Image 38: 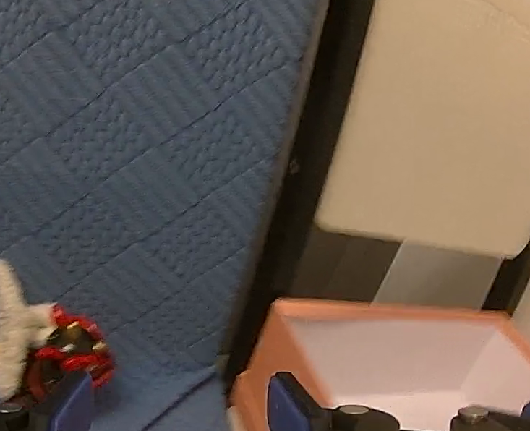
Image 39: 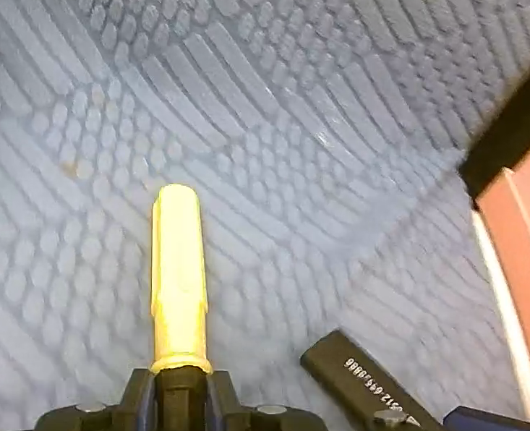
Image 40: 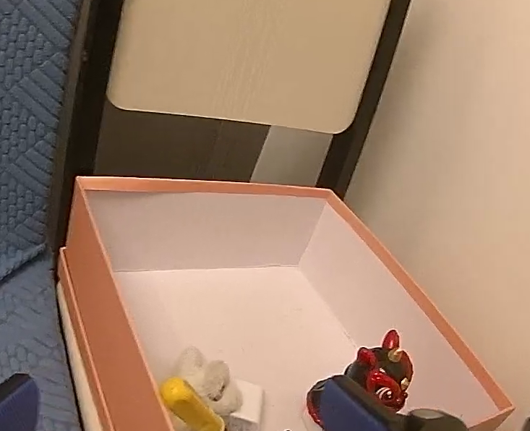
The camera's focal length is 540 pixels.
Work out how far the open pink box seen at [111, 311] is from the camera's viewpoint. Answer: 39.5 centimeters
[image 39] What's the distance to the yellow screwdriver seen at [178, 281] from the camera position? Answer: 18.2 centimeters
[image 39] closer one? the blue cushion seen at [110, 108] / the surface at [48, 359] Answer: The surface at [48, 359]
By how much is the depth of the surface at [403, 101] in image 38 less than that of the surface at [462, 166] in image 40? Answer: 18.5 centimeters
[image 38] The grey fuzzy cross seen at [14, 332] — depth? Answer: 40.6 centimeters
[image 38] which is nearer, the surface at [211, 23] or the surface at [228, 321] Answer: The surface at [211, 23]
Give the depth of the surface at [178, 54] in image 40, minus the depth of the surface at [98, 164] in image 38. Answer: 7.1 centimeters
